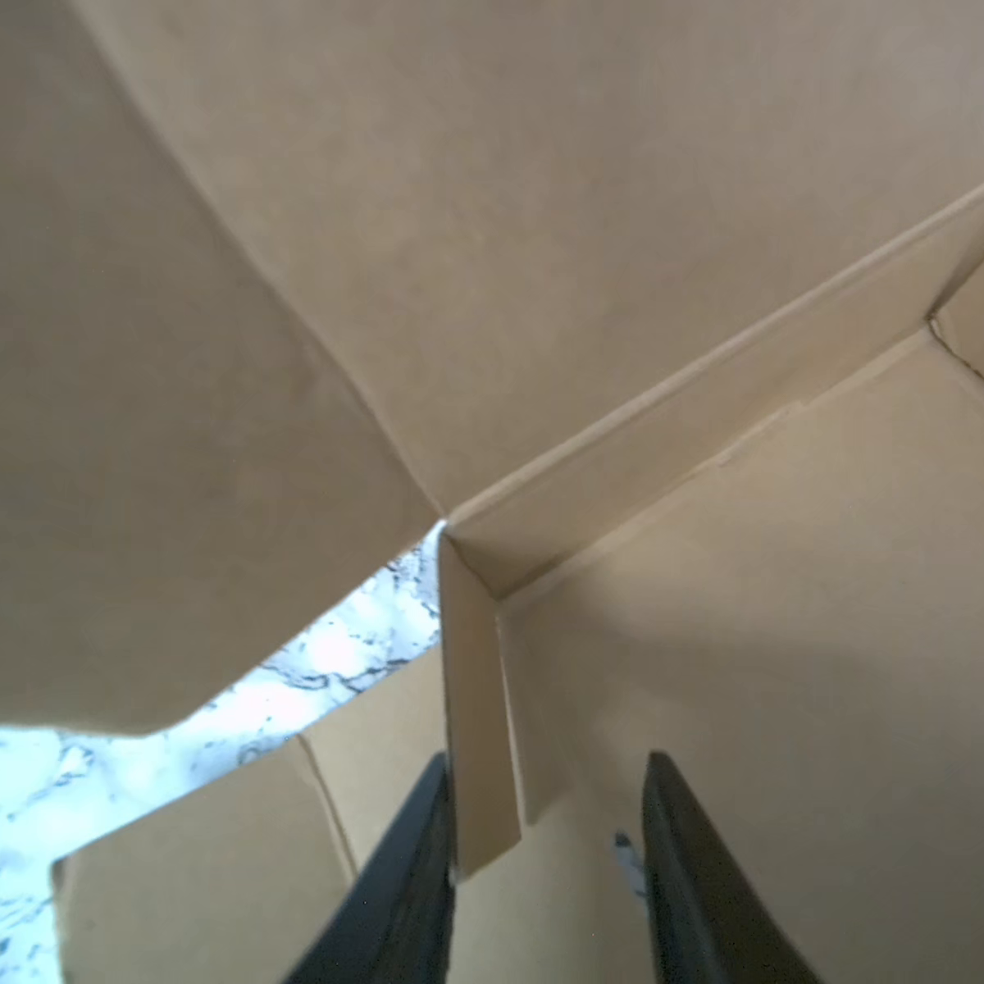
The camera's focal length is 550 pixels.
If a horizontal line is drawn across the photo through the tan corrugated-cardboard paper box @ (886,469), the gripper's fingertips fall below it.
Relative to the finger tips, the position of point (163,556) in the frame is higher.
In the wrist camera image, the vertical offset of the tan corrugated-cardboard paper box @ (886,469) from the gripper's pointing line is 2.2 cm up.
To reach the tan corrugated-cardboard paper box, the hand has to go right.
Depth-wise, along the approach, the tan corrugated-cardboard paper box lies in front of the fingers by 7.6 cm.
